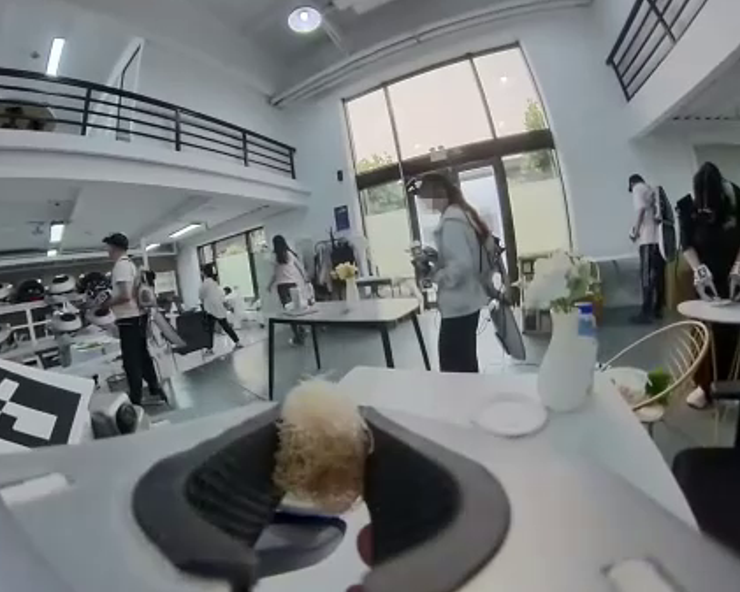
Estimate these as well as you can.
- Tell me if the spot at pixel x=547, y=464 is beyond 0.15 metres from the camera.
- Yes
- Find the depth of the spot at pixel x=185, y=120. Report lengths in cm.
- Looks like 285.3 centimetres.
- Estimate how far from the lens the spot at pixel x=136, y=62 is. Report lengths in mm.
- The spot at pixel x=136, y=62 sits about 2015 millimetres away.
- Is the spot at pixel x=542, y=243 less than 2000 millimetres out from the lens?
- No
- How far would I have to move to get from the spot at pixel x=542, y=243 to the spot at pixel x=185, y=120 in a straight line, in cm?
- Close to 576.1 centimetres.
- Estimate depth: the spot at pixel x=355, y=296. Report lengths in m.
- Somewhere near 1.946 metres.
